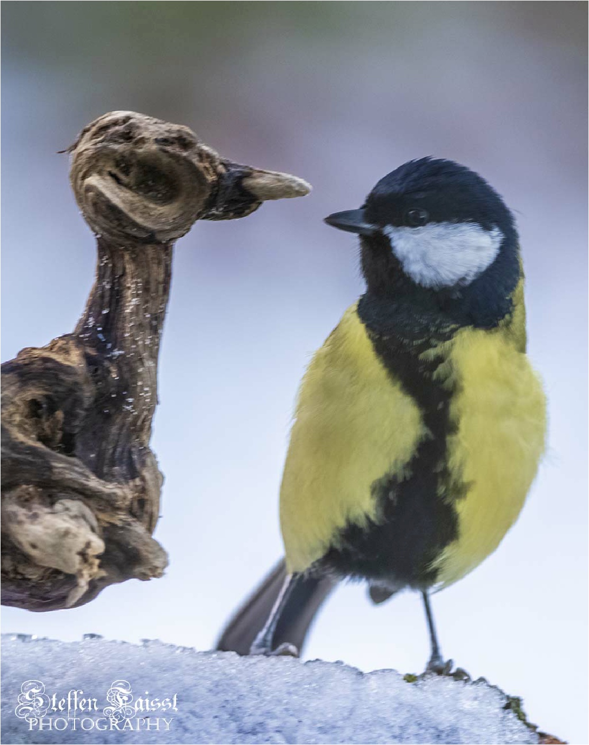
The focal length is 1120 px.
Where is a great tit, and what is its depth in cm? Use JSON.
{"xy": [408, 411], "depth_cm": 19.8}
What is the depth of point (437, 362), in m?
0.197
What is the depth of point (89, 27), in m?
0.212
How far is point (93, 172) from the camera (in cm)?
18.7
